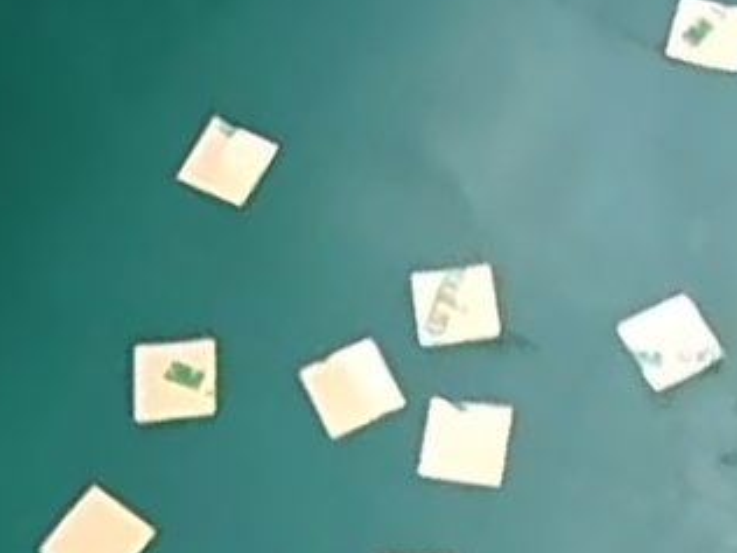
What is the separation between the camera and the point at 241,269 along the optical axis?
32.6 cm

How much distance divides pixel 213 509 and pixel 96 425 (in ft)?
0.093

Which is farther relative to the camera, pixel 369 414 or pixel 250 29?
pixel 250 29

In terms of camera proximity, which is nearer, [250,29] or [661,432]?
[661,432]

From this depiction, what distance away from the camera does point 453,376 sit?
31.2 centimetres

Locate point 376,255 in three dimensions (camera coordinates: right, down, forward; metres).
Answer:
(0.002, -0.004, 0.324)

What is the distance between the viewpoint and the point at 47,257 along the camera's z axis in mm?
332

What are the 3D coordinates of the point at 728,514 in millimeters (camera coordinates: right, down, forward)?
(65, 43, 295)

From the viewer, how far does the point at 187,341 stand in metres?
0.321

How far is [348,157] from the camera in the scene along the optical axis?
1.107 ft

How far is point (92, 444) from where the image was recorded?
0.314 metres

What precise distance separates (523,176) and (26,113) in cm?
10.4

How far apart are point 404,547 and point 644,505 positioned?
4.4 cm

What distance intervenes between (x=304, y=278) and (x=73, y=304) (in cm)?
4.5

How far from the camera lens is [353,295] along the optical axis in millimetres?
321

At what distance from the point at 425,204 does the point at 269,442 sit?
0.186 feet

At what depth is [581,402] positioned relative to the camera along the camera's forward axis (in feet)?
1.007

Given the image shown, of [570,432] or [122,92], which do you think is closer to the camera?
[570,432]

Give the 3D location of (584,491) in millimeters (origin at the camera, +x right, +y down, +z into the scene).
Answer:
(39, 39, 300)

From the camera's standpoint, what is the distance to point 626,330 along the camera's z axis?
1.018 ft

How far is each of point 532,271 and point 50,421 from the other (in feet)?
0.312
